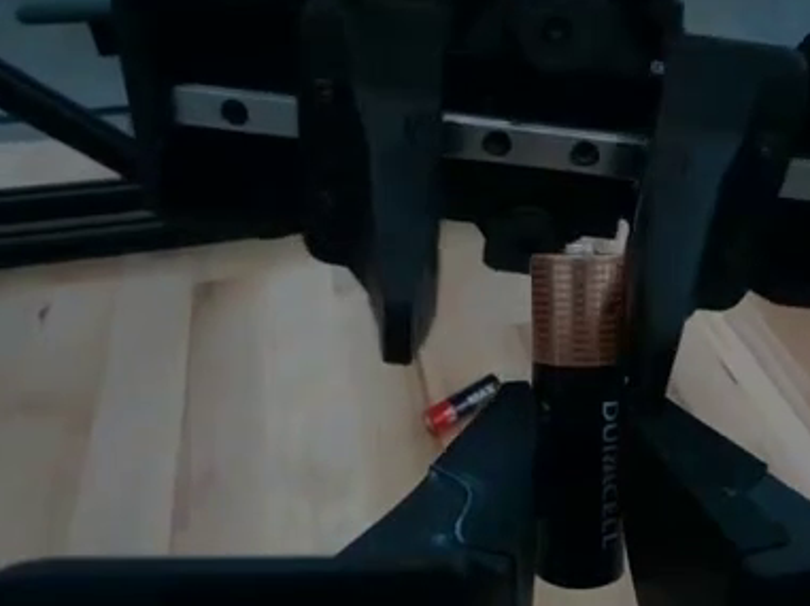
Hit the black-and-copper Duracell battery seen at (579, 277) sideways toward the farthest side edge of the frame. Which way is that, right or left?
A: left B: right
A
If a printed copy of the photo were rotated by 180 degrees twice, where would the black-and-copper Duracell battery seen at (579, 277) be, right or left?
A: left B: right
B
